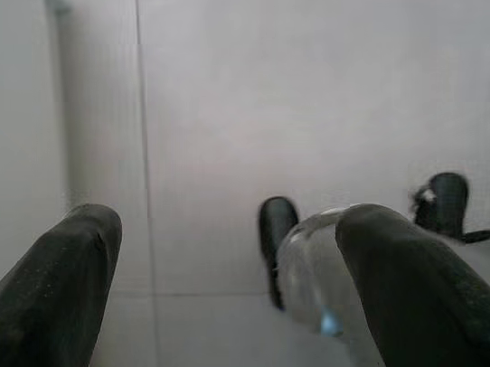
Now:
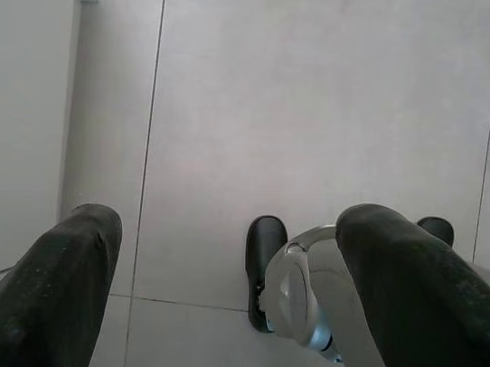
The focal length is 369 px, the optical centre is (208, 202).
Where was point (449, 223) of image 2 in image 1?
[463, 178]
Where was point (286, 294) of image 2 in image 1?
[293, 283]
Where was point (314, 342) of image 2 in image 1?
[325, 328]
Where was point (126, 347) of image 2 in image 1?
[155, 343]
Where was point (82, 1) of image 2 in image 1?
[57, 12]
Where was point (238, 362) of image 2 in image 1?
[266, 344]
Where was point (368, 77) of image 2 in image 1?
[359, 38]
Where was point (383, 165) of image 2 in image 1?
[387, 128]
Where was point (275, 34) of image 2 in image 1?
[256, 10]
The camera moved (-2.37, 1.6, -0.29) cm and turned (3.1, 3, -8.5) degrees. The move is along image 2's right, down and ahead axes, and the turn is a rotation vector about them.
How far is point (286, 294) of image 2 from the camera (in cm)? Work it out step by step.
Match in image 1: (293, 283)
Lens distortion: small
Without the rotation = (293, 283) rotated by (-3.1, -3, 8.5) degrees = (260, 314)
Disparity in x = 260 - 286 = -26 px
Pixels from centre = 260 - 208 = 52 px
Depth = (focal length * move right - pixels from centre * move ahead) / disparity = (369 * (-2.37) - 52 * (-0.29)) / (-26) = (-874.53 - (-15.08)) / (-26) = -859.45 / (-26) = 33.1 cm
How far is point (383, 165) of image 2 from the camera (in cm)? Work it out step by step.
Match in image 1: (387, 128)
Lens distortion: small
Without the rotation = (387, 128) rotated by (-3.1, -3, 8.5) degrees = (370, 175)
Disparity in x = 370 - 383 = -13 px
Pixels from centre = 370 - 208 = 162 px
Depth = (focal length * move right - pixels from centre * move ahead) / disparity = (369 * (-2.37) - 162 * (-0.29)) / (-13) = (-874.53 - (-46.98)) / (-13) = -827.55 / (-13) = 63.7 cm
